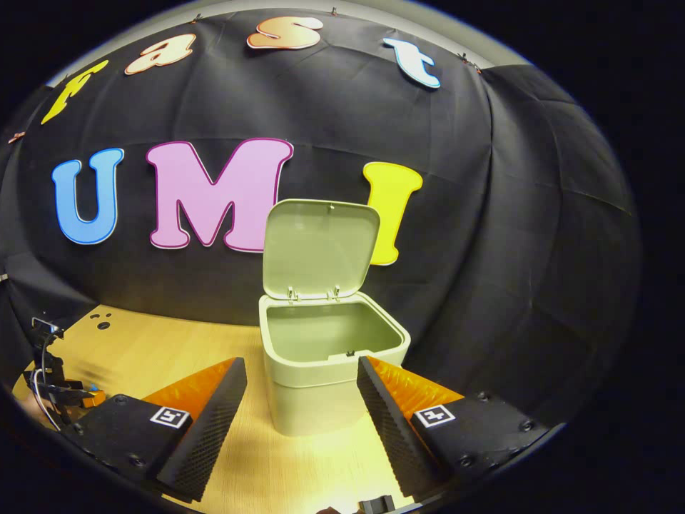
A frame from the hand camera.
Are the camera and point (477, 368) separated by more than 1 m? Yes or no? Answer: no
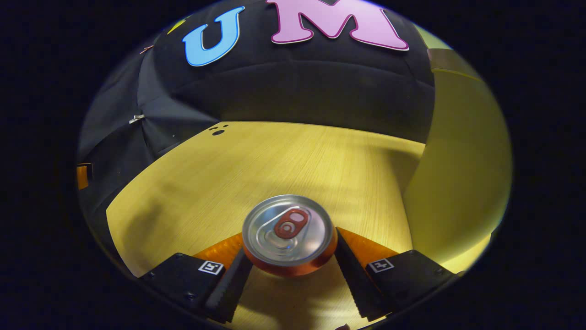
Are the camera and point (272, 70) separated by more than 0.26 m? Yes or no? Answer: yes
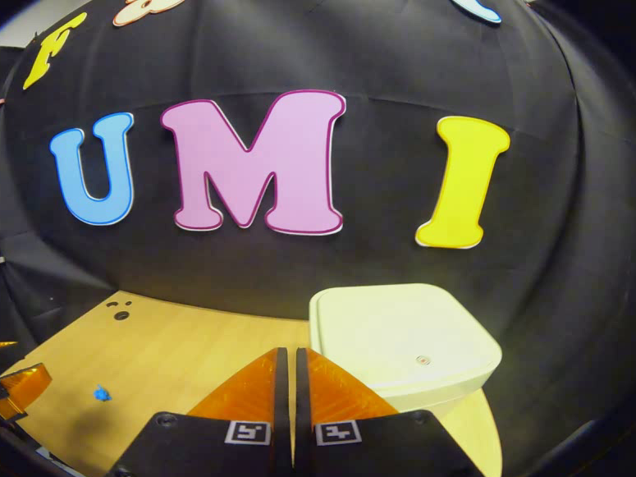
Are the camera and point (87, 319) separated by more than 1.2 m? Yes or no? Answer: no
